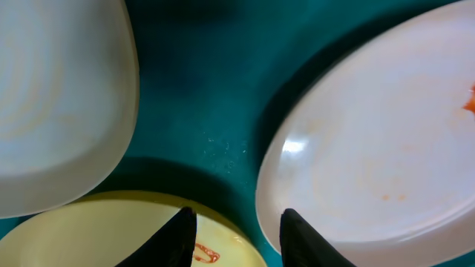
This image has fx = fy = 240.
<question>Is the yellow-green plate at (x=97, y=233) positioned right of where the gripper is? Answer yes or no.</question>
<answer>no</answer>
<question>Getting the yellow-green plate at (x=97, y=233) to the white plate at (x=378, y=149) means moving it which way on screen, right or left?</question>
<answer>right</answer>
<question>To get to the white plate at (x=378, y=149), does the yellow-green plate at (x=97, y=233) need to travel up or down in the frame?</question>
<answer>up</answer>
